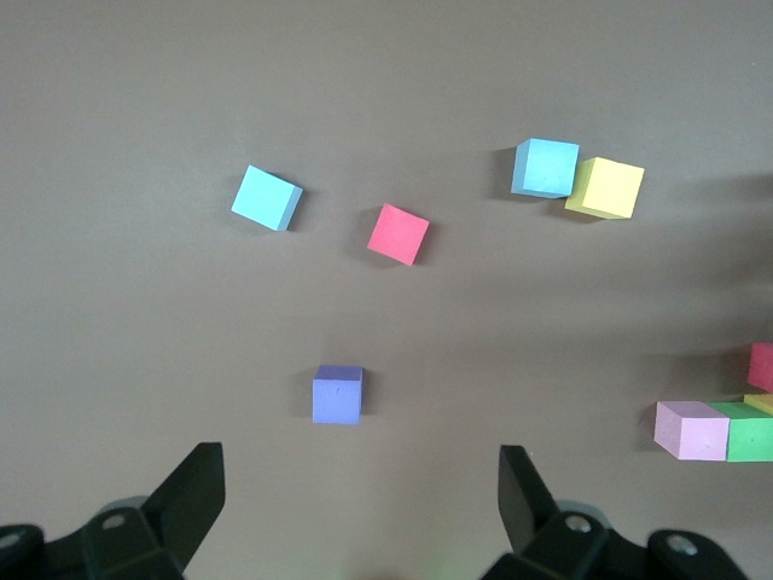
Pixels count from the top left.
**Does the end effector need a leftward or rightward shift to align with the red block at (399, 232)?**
Right!

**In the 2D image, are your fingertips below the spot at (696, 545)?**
Nope.

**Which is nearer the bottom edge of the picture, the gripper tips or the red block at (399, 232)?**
The gripper tips.

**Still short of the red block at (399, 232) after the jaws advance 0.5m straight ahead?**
Nope.

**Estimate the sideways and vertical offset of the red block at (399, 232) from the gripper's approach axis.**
0.020m to the right, 0.102m up.

